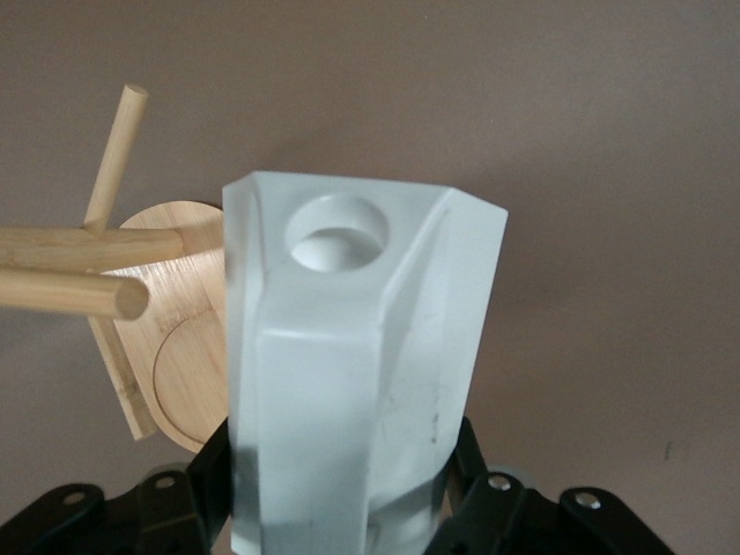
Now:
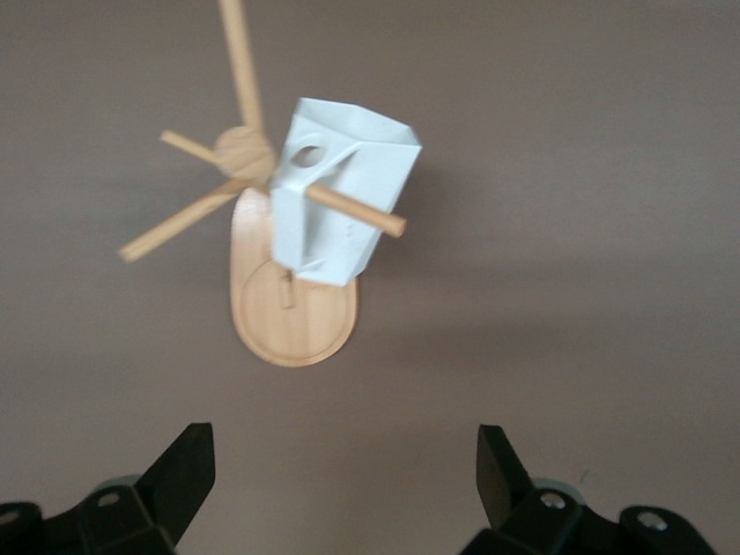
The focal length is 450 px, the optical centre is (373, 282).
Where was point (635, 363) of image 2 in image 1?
[684, 293]
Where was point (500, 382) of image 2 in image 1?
[521, 376]
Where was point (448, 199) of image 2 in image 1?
[373, 171]
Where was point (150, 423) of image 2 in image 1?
out of view
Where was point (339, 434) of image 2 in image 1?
hidden
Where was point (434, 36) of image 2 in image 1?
out of view
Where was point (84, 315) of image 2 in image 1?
out of view
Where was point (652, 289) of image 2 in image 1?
[677, 193]
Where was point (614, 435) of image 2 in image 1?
[687, 390]
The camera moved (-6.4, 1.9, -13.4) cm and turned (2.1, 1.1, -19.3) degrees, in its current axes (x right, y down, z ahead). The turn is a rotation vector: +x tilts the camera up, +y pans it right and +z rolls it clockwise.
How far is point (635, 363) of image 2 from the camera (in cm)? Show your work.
Same point in image 1: (684, 293)
Lens distortion: small
Corrected for the turn = (684, 293) rotated by (-2.1, -1.1, 19.3) degrees = (650, 409)
Disparity in y = 409 − 363 = 46 px
Pixels from centre = 409 − 282 = 127 px
Depth = (focal length × move down − pixels from centre × move ahead) / disparity = (450 × 1.9 − 127 × (-13.4)) / 46 = (855 − (-1701.8)) / 46 = 2556.8 / 46 = 55.6 cm
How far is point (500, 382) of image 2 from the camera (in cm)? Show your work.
Same point in image 1: (521, 376)
Lens distortion: small
Corrected for the turn = (521, 376) rotated by (-2.1, -1.1, 19.3) degrees = (471, 435)
Disparity in y = 435 − 382 = 53 px
Pixels from centre = 435 − 282 = 153 px
Depth = (focal length × move down − pixels from centre × move ahead) / disparity = (450 × 1.9 − 153 × (-13.4)) / 53 = (855 − (-2050.2)) / 53 = 2905.2 / 53 = 54.8 cm
